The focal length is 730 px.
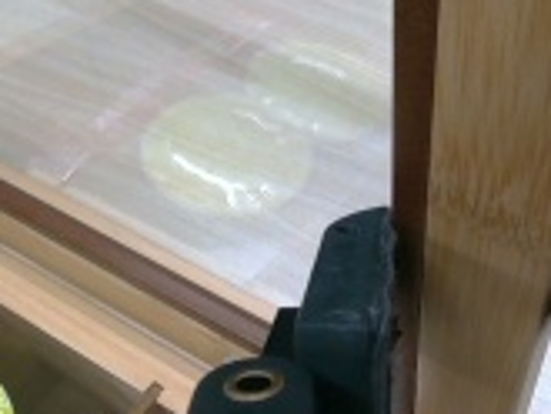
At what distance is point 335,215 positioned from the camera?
29.3cm

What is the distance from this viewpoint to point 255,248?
29.0 cm

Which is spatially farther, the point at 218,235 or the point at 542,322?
the point at 218,235

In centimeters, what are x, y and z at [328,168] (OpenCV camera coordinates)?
(2.3, -1.6, 30.8)

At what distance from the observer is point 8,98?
36.8cm

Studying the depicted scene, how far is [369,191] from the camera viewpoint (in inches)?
11.70

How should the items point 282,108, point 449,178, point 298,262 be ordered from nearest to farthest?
point 449,178 < point 298,262 < point 282,108

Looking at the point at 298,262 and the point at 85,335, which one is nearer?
the point at 85,335

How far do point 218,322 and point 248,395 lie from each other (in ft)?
0.343

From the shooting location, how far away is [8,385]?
0.736 ft

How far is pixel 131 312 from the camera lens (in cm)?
18.8

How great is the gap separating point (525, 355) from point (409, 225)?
25 millimetres

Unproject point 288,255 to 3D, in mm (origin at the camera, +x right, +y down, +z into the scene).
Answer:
(6, 19, 284)

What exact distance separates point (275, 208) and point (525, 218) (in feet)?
0.738

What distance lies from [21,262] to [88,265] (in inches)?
1.01

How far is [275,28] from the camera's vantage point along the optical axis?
1.218 feet

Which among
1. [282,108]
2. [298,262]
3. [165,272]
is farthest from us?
[282,108]

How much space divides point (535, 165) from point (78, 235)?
0.477 feet

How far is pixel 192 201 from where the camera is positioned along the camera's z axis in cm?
30.9

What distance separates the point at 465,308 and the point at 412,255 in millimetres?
10

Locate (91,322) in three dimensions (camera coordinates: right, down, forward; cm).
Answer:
(-4.4, 2.9, 19.1)

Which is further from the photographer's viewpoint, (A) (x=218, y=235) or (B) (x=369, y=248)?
(A) (x=218, y=235)

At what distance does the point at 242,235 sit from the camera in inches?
11.60
